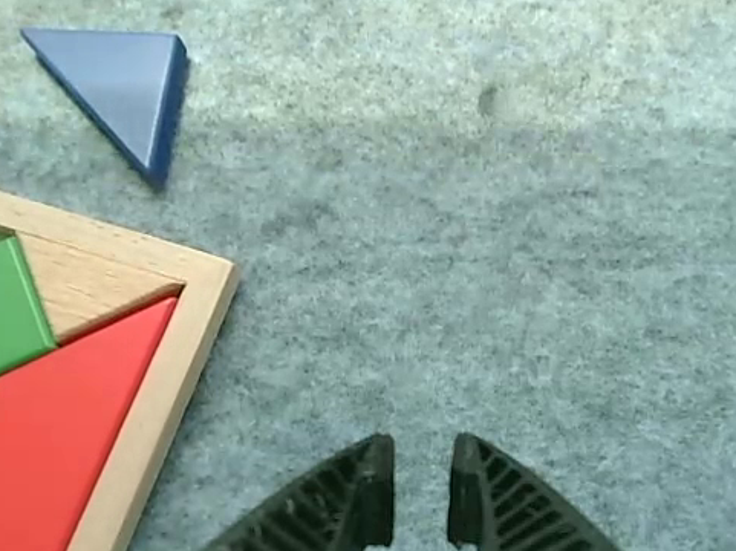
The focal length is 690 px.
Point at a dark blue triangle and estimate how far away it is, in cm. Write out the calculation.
Location: (126, 78)
Opposite edges: (85, 113), (173, 34)
Size in the image = √((173 − 85)² + (113 − 34)²) = 118 px
Real size ≈ 3.4 cm
Distance = focal length × real size / size in the image = 690 × 3.4 / 118 = 19.9 cm
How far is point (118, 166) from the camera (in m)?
0.199
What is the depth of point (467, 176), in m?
0.197
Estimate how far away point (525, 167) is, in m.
0.198
